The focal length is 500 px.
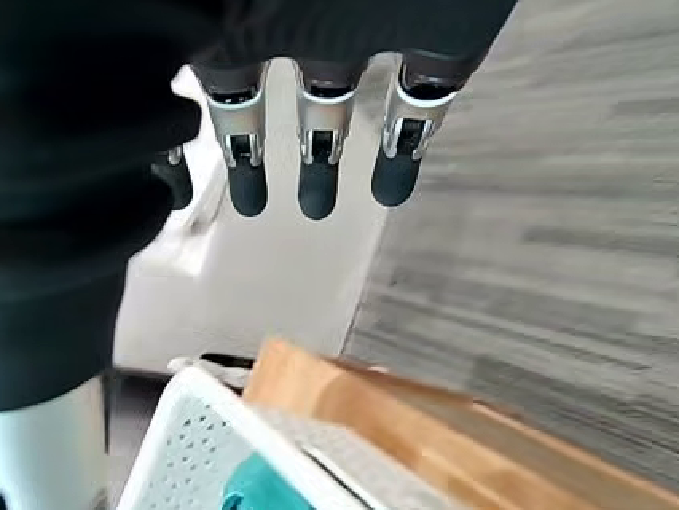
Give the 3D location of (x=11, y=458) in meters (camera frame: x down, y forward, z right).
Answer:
(0.029, 0.065, -0.048)

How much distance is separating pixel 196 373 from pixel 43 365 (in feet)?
0.854

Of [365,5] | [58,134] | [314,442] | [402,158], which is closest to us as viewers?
[58,134]

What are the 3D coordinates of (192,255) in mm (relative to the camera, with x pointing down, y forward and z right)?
(0, 728, -217)

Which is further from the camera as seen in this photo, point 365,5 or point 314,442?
point 314,442

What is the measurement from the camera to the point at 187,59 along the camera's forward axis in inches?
2.49

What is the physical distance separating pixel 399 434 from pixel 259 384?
0.170m

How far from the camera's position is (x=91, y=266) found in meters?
0.060

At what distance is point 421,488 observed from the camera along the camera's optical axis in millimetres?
265

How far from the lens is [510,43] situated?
0.969 m

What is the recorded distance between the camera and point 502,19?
0.314ft

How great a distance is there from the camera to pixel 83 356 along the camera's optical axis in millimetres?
68

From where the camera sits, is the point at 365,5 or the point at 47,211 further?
the point at 365,5

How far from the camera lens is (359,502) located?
0.660 ft

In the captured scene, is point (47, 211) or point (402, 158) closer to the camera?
point (47, 211)

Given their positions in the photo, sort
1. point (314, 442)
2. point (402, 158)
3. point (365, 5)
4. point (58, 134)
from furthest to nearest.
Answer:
point (314, 442) → point (402, 158) → point (365, 5) → point (58, 134)

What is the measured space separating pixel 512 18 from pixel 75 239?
105.6cm

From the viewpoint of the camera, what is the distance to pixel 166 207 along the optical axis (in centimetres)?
7.0

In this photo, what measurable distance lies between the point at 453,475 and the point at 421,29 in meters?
0.297

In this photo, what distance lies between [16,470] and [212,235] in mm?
691

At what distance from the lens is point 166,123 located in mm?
63

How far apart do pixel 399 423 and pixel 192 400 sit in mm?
154

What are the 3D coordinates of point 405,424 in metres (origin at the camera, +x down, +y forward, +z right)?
(0.125, 0.366, 0.049)
